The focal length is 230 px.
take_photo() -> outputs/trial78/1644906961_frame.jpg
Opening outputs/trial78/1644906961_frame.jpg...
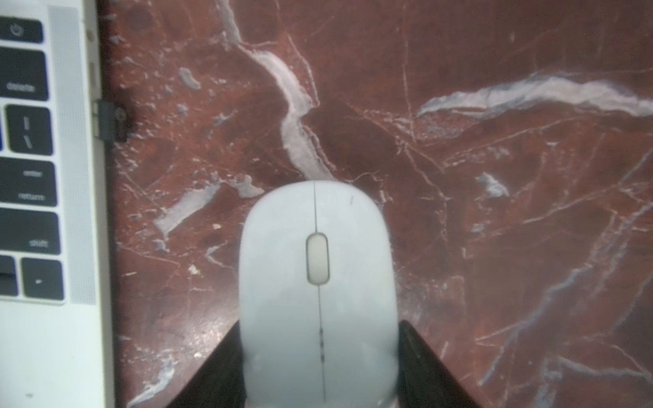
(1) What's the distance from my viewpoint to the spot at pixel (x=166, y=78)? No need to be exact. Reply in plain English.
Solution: The camera is separated from the spot at pixel (x=166, y=78) by 9 cm.
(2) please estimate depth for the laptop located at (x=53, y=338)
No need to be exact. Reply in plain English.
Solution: The scene depth at the laptop located at (x=53, y=338) is 10 cm.
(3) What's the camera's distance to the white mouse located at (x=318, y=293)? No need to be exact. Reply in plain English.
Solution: The depth of the white mouse located at (x=318, y=293) is 8 cm.
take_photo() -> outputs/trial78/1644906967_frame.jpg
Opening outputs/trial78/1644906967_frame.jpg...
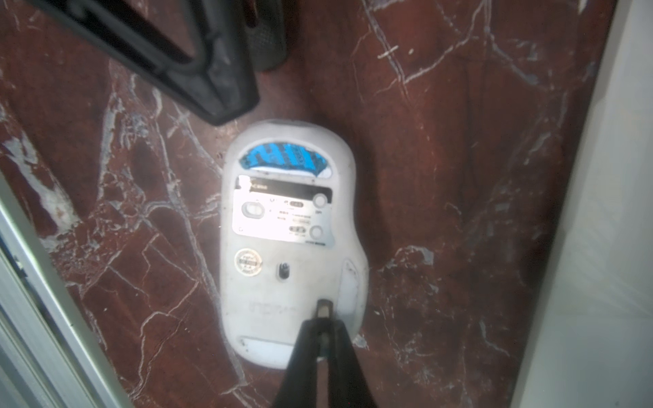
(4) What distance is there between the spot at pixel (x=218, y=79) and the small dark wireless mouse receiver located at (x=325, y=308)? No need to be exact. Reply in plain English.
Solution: distance from the spot at pixel (x=218, y=79) to the small dark wireless mouse receiver located at (x=325, y=308) is roughly 8 cm
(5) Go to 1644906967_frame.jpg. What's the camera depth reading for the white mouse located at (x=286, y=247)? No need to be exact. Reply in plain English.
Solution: The range from the camera to the white mouse located at (x=286, y=247) is 9 cm.
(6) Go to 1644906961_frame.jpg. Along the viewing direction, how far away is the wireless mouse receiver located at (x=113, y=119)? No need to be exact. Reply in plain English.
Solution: The distance between the lens and the wireless mouse receiver located at (x=113, y=119) is 9 cm.
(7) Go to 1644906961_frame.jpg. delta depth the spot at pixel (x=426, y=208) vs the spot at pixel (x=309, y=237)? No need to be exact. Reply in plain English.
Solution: How much farther the spot at pixel (x=426, y=208) is than the spot at pixel (x=309, y=237) from the camera: 2 cm.
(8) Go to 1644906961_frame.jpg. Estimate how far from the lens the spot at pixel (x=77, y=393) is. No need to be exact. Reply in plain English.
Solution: Along the camera's viewing axis, the spot at pixel (x=77, y=393) is 10 cm out.
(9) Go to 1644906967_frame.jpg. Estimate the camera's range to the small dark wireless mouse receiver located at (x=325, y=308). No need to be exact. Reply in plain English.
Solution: The distance between the lens and the small dark wireless mouse receiver located at (x=325, y=308) is 9 cm.
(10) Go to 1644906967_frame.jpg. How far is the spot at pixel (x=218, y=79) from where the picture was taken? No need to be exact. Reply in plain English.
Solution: The camera is separated from the spot at pixel (x=218, y=79) by 6 cm.
